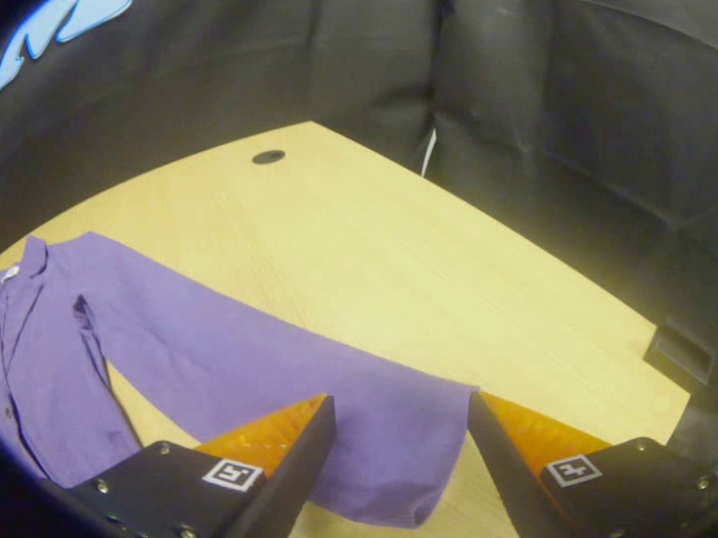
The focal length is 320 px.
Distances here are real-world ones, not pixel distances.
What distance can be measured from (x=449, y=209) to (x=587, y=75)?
1.251 ft

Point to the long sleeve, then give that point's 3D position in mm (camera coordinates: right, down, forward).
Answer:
(282, 374), at (-55, 83, 207)

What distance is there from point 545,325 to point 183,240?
38.2 centimetres

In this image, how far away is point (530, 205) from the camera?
0.54m

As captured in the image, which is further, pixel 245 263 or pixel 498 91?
pixel 498 91

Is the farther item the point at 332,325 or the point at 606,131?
the point at 606,131

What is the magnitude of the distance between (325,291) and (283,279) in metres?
0.04

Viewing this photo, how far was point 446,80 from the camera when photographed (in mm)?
514

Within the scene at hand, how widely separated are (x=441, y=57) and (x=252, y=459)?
70.7 centimetres

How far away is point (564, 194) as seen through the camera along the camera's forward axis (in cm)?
47.7

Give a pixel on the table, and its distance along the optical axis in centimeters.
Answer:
(382,238), 31.6 centimeters

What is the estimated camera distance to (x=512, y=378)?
0.20 metres

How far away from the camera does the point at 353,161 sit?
0.45m

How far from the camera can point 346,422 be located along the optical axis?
0.584 ft

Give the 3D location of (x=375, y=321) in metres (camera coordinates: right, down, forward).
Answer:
(0.012, 0.046, 0.243)

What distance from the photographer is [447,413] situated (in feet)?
0.59

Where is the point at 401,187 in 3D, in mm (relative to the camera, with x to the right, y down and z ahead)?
(53, -118, 389)

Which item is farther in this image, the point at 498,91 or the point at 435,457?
the point at 498,91

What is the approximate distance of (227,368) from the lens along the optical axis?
0.21 m
